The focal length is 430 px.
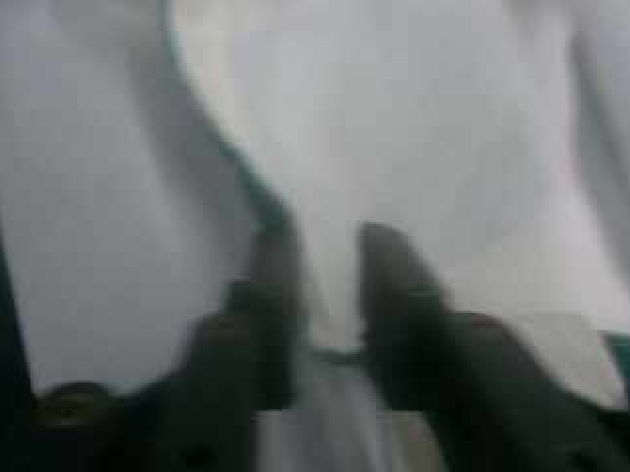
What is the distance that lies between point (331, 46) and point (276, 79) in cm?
2.5

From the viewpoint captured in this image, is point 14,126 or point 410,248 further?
point 14,126

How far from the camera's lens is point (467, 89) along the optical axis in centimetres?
15.4

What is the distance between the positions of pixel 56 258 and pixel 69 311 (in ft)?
0.06

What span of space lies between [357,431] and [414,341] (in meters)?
0.05

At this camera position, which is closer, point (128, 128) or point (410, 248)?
point (410, 248)

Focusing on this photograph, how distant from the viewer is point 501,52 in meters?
0.16

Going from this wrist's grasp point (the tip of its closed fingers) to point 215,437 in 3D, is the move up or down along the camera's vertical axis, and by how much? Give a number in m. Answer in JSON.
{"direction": "down", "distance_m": 0.018}

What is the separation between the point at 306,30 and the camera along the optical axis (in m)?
0.15

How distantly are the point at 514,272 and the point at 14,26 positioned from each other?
19.5 cm

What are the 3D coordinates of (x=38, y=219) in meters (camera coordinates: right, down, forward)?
(-0.093, -0.006, 0.137)

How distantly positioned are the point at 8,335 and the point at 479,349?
5.48 inches

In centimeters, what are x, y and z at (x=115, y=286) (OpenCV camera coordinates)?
(-6.5, 1.6, 13.5)

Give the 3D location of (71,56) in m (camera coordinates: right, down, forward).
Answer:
(-0.090, -0.067, 0.152)

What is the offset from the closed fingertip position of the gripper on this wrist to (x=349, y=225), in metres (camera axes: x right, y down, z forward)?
(0.008, -0.010, 0.018)

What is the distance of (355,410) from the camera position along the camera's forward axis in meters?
0.11

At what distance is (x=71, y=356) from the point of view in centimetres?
12.9

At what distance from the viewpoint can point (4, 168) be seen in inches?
5.51

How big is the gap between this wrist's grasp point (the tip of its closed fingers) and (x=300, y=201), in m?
0.02

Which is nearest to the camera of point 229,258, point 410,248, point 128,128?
point 410,248

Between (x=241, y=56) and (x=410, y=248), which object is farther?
(x=241, y=56)

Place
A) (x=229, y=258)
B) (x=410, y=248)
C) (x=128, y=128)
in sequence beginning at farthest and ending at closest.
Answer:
(x=128, y=128), (x=229, y=258), (x=410, y=248)

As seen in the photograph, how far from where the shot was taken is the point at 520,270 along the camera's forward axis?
0.438ft

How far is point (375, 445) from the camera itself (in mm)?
109

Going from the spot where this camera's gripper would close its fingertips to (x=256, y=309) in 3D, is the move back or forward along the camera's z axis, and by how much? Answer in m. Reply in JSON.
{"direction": "back", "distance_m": 0.040}

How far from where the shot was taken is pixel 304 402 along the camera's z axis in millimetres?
111
